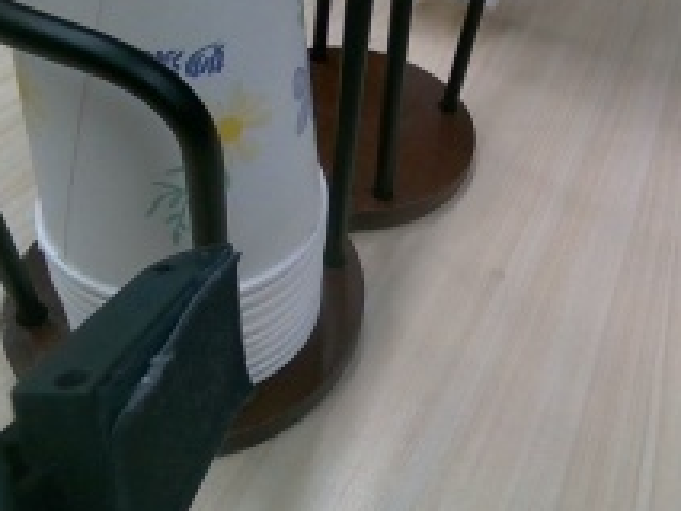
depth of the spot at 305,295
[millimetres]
193
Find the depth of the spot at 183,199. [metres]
0.146
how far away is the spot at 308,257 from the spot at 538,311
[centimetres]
9.8
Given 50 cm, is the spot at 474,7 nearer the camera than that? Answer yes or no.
yes
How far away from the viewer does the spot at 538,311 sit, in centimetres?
23.9
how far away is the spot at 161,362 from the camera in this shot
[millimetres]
76
